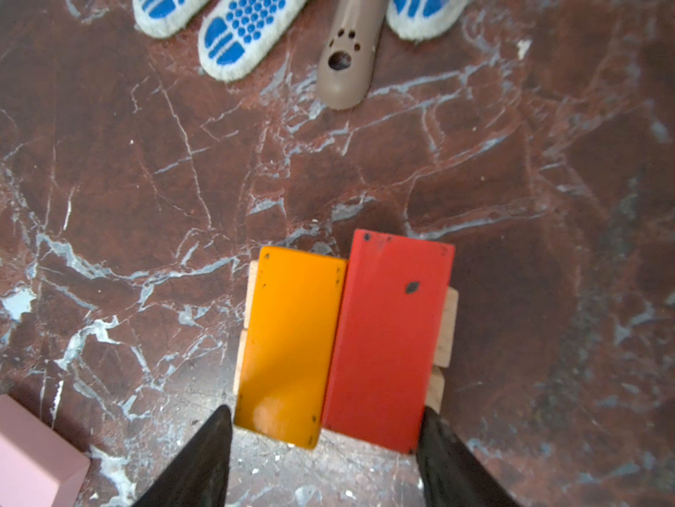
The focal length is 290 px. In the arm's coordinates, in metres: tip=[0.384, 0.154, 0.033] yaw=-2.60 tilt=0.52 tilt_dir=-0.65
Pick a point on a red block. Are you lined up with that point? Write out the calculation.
Red block: at (386, 342)
Where the gripper would land: (318, 419)
Gap right in the picture ≈ 0.022 m
Gap up in the picture ≈ 0.025 m
Picture right, in the arm's axes = (cos(yaw), sin(yaw)) = (cos(-2.60), sin(-2.60)) = (-0.857, -0.516)
Picture up, in the arm's axes = (-sin(yaw), cos(yaw)) = (0.516, -0.857)
Move = gap right × picture right + gap up × picture up = 0.022 × (-0.857, -0.516) + 0.025 × (0.516, -0.857) = (-0.006, -0.033) m
Goal = tip + move = (0.384, 0.154) + (-0.006, -0.033) = (0.378, 0.121) m
Length of the move = √((-0.006)² + (-0.033)²) = 0.034 m
Lined up (within 0.02 m)? 0.034 ≥ 0.02, so no
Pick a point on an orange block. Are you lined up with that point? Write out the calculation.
Orange block: at (290, 347)
Where the gripper would land: (318, 419)
Gap right in the picture ≈ -0.008 m
Gap up in the picture ≈ 0.022 m
Picture right, in the arm's axes = (cos(yaw), sin(yaw)) = (cos(-2.60), sin(-2.60)) = (-0.857, -0.516)
Picture up, in the arm's axes = (-sin(yaw), cos(yaw)) = (0.516, -0.857)
Move = gap right × picture right + gap up × picture up = -0.008 × (-0.857, -0.516) + 0.022 × (0.516, -0.857) = (0.018, -0.015) m
Goal = tip + move = (0.384, 0.154) + (0.018, -0.015) = (0.402, 0.139) m
Length of the move = √(0.018² + (-0.015)²) = 0.023 m
Lined up (within 0.02 m)? 0.023 ≥ 0.02, so no
